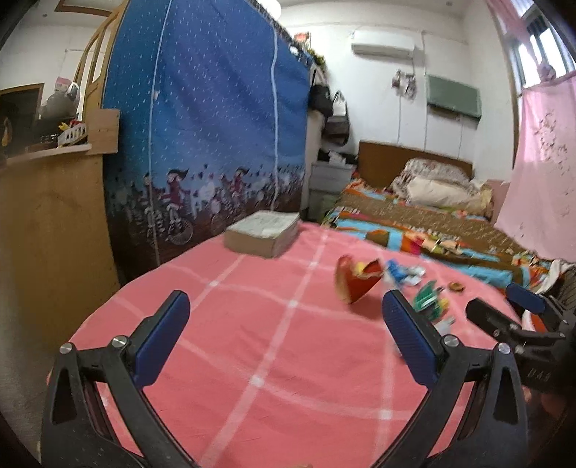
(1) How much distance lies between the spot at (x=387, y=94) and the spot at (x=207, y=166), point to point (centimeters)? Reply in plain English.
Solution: Looks like 239 centimetres.
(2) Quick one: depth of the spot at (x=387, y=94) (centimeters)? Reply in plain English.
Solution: It's roughly 207 centimetres from the lens.
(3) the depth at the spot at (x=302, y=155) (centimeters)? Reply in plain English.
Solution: 171 centimetres or so.
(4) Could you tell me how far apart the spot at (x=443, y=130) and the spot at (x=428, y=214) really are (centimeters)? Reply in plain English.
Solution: Roughly 143 centimetres.
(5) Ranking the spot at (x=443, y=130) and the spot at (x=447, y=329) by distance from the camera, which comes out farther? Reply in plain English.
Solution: My answer is the spot at (x=443, y=130).
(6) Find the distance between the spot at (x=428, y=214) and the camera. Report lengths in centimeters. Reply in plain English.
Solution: Roughly 139 centimetres.
